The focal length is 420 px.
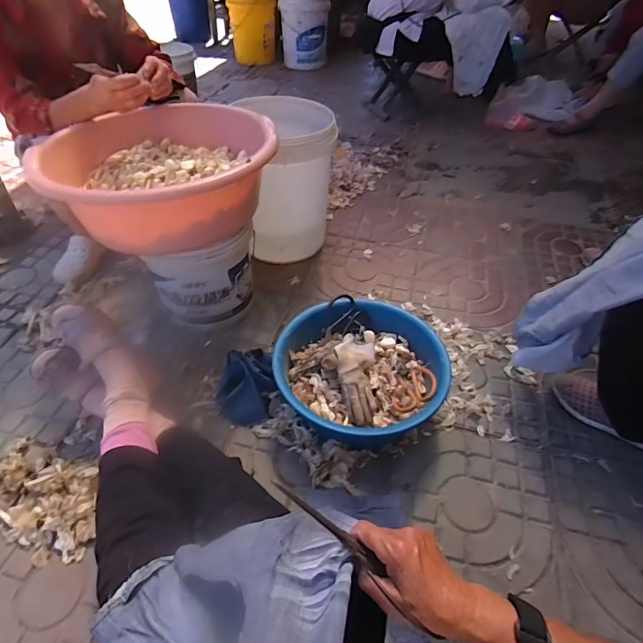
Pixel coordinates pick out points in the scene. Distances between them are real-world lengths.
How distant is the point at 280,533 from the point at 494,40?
1890 mm

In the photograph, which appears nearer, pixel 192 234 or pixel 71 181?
pixel 192 234

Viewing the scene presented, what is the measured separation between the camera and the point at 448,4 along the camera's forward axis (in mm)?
1612

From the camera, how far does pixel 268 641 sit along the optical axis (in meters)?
0.34

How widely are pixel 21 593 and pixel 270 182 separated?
90.1 centimetres

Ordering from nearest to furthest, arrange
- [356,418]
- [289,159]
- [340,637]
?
[340,637] < [356,418] < [289,159]

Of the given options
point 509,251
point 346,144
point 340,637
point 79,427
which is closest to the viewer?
point 340,637

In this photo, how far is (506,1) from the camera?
1569 mm

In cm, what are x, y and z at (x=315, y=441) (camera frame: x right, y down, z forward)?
(-1.0, 22.5, 78.8)

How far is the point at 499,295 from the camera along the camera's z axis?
3.545 feet

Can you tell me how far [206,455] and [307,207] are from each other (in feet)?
2.31

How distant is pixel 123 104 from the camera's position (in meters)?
0.84

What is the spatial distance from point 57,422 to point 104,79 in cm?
68.8

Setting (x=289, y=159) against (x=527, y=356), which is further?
(x=289, y=159)

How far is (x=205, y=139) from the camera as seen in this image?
100.8cm

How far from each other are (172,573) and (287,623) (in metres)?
0.18

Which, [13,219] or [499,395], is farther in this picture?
[13,219]

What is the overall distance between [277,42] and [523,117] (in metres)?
1.51

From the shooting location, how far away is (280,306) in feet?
3.56

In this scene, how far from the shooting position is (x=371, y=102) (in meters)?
2.01

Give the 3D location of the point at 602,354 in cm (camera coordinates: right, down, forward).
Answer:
(53.0, 6.1, 78.7)

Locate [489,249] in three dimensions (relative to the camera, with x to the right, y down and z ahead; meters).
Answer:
(0.486, -0.209, 1.204)

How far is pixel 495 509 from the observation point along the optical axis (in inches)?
28.34
